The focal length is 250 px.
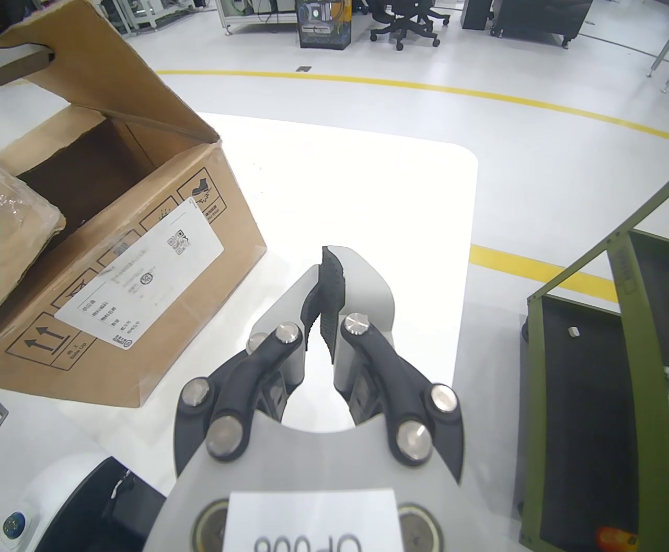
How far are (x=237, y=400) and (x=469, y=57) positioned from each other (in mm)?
3027

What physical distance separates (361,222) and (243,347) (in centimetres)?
22.6

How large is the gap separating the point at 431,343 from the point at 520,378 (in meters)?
0.755

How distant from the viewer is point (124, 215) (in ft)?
0.614

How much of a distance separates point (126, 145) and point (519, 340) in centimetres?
112.8

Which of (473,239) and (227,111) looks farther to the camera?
(227,111)

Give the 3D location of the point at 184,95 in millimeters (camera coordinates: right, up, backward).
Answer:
(-1183, 1484, -2058)

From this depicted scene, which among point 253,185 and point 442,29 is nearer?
point 253,185

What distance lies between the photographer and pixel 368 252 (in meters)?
0.335

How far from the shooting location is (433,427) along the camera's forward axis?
6.3 cm

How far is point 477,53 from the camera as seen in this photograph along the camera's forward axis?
208.7cm

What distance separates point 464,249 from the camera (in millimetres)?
321

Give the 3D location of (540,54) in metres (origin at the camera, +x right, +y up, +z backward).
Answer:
(2.022, 2.001, -2.042)

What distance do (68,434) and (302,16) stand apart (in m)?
3.362

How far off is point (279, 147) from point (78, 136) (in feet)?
0.978

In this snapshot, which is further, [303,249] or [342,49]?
[342,49]

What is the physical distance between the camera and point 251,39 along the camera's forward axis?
8.798 feet

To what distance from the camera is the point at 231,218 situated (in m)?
0.276

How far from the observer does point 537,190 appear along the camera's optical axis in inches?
45.90

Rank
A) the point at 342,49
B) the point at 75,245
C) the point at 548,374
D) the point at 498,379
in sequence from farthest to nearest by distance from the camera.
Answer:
the point at 342,49 > the point at 498,379 > the point at 548,374 > the point at 75,245

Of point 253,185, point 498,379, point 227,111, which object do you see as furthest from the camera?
point 227,111

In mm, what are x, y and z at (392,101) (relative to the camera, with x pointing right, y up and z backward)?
(488, 1188, -1714)

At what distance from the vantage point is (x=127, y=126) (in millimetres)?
287
